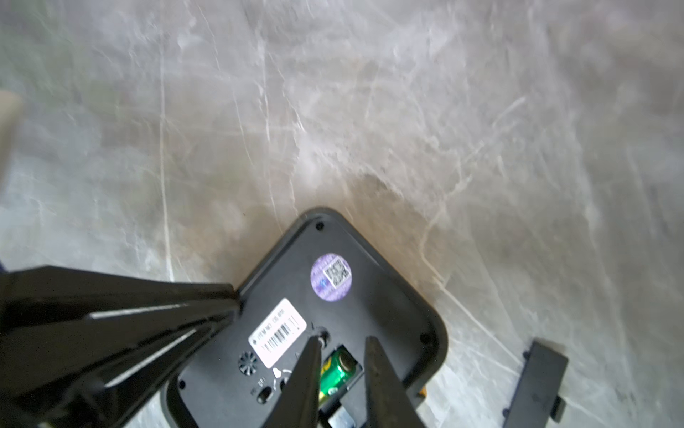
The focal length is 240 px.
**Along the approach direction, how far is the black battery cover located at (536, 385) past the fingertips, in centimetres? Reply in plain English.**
Looking down the gripper's axis, the fingertips are behind the black battery cover located at (536, 385) by 2.3cm.

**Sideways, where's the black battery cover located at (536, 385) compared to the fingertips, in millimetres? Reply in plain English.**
The side offset from the fingertips to the black battery cover located at (536, 385) works out to 115mm to the right.

